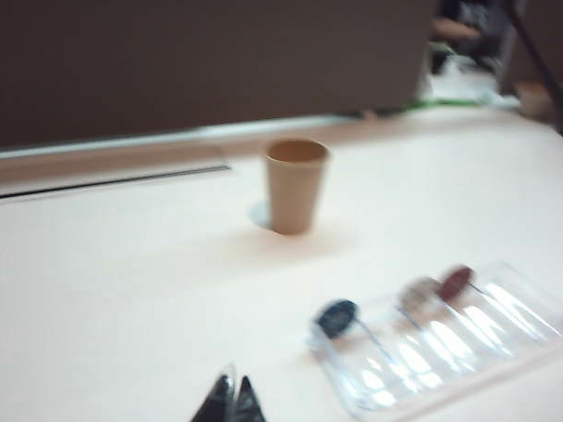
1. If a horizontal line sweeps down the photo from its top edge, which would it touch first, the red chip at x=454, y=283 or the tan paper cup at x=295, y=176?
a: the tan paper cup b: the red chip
a: the tan paper cup
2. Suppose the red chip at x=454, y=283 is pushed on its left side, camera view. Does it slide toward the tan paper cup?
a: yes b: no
b: no
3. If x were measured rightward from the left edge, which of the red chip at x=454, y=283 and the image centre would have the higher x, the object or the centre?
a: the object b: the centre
a: the object
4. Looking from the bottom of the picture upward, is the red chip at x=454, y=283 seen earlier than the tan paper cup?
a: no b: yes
b: yes
